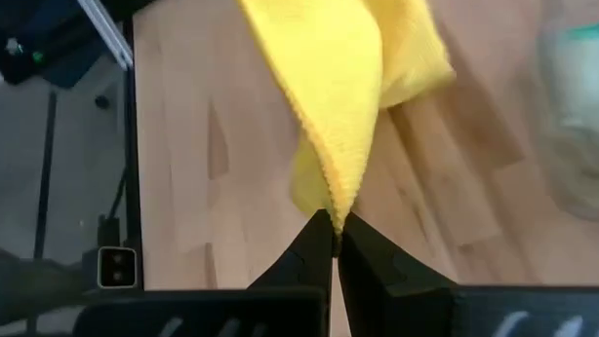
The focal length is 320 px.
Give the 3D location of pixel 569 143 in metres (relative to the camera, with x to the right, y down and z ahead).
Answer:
(0.215, -0.020, 0.246)

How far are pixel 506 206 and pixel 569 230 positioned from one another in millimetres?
43

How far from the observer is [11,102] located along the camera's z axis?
2.30 metres

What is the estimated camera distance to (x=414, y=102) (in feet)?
0.99

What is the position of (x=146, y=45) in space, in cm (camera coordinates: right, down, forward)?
(-23.5, -19.0, 49.1)

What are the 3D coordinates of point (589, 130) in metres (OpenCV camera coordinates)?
(0.192, -0.025, 0.203)

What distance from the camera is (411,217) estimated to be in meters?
0.27

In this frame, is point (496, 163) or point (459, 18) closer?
point (496, 163)

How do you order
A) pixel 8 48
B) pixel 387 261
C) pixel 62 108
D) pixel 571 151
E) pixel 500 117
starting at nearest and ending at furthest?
1. pixel 387 261
2. pixel 571 151
3. pixel 500 117
4. pixel 8 48
5. pixel 62 108

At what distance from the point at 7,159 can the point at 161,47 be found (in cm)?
234.9

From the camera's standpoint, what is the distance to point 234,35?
16.70 inches

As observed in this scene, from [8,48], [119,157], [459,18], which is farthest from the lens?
[119,157]

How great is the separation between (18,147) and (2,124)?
348 mm

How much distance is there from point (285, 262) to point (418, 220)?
228 millimetres

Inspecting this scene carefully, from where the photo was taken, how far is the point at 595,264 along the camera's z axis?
0.22 meters

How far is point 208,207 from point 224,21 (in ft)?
0.86

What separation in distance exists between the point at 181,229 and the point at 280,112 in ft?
0.56

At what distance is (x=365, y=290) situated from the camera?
0.228 feet

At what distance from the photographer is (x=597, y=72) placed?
20.9 cm

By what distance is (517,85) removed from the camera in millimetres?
273

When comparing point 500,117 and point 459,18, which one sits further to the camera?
point 459,18

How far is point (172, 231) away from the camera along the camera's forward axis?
36.2 centimetres

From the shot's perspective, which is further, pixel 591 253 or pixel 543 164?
pixel 543 164
